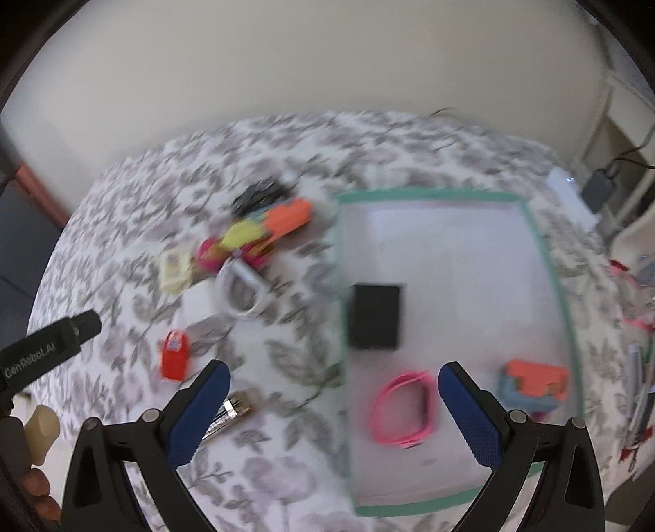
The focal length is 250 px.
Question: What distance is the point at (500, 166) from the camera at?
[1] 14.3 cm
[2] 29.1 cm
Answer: [2] 29.1 cm

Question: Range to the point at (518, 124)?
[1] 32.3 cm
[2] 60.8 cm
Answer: [1] 32.3 cm

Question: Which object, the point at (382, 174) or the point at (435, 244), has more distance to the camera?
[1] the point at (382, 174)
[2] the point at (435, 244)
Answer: [1] the point at (382, 174)

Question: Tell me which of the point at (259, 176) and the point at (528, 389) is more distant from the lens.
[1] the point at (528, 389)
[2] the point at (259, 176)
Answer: [2] the point at (259, 176)

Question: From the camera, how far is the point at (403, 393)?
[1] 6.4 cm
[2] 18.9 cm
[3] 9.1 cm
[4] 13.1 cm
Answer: [2] 18.9 cm

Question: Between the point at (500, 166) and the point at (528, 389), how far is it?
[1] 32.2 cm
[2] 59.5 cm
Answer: [1] 32.2 cm

